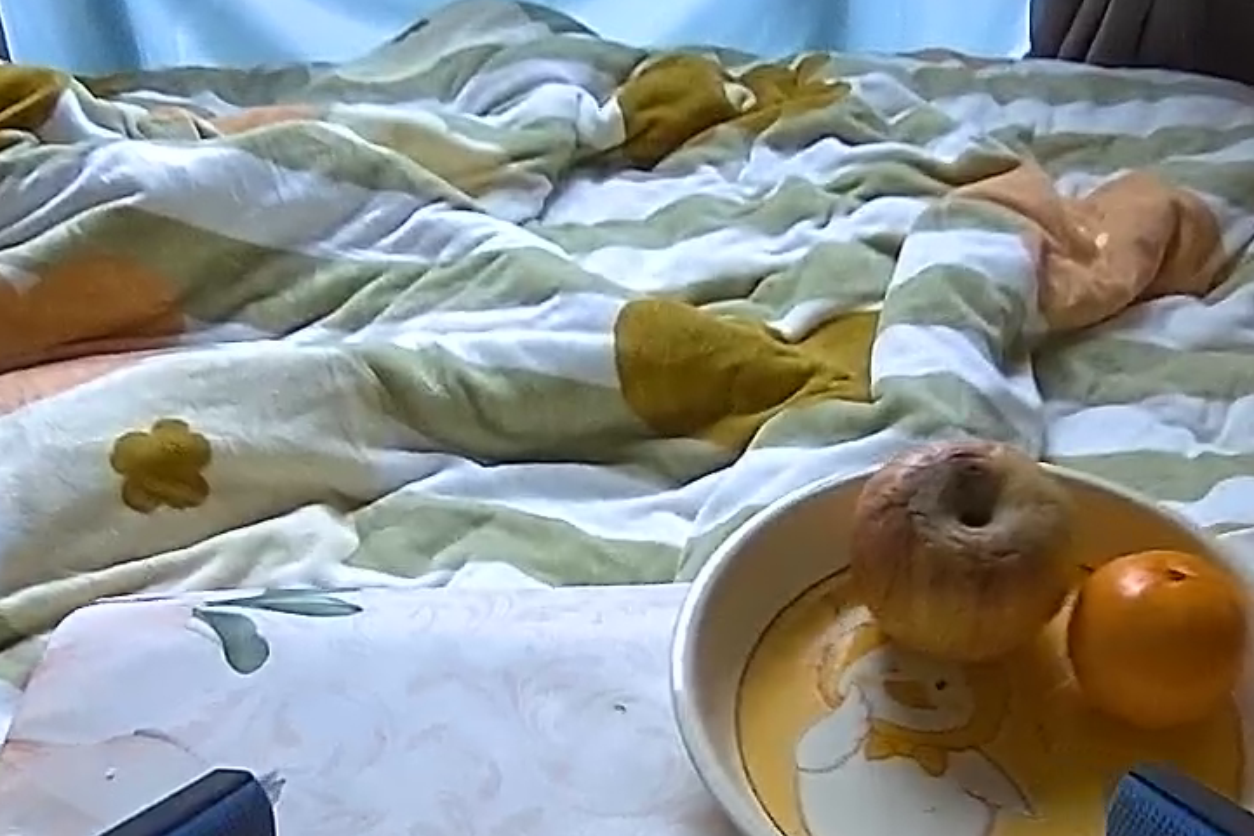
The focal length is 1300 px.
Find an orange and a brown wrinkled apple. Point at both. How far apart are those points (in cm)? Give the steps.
Orange: pixel (1159, 638), depth ≈ 36.3 cm
Brown wrinkled apple: pixel (962, 546), depth ≈ 37.8 cm
Difference across the image ≈ 6.4 cm
Depth difference = 37.8 - 36.3 = 1.5 cm
Total distance = √(difference across the image² + depth difference²) = √(6.4² + 1.5²) = 6.6 cm
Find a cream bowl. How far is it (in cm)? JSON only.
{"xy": [724, 751], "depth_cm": 36.8}
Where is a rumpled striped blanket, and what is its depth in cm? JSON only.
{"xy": [341, 351], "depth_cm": 81.8}
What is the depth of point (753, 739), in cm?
38.7
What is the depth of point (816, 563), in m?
0.439
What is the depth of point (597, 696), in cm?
41.3
